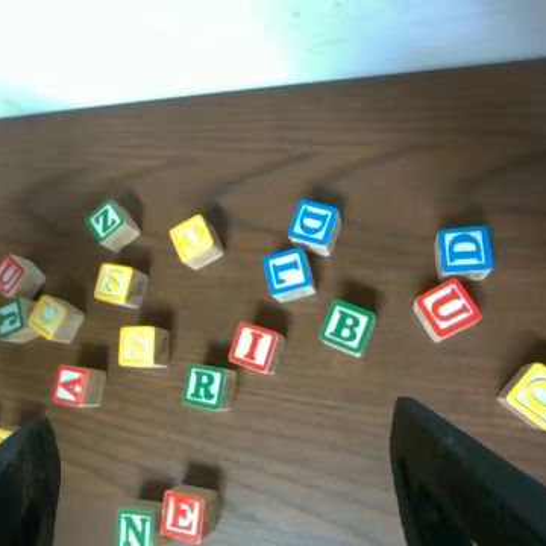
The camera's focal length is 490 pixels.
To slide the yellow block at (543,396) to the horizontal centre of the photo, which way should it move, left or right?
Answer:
left
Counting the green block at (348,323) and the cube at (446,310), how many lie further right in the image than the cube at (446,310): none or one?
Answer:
none
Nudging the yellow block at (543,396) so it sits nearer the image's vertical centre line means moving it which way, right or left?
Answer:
left
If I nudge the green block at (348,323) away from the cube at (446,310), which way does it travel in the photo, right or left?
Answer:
left
